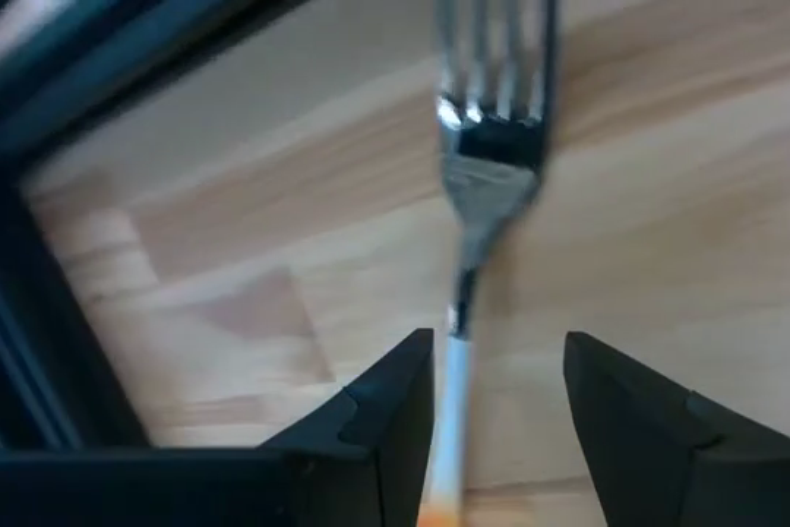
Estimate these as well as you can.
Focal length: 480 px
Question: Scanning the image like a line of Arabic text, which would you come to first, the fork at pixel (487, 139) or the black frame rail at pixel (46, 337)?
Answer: the fork

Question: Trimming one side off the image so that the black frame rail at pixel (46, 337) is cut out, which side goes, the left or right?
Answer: left

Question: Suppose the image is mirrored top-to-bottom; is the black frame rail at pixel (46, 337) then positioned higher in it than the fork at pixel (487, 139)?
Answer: yes

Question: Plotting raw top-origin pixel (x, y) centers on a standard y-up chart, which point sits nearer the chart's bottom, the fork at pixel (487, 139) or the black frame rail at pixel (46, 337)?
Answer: the fork

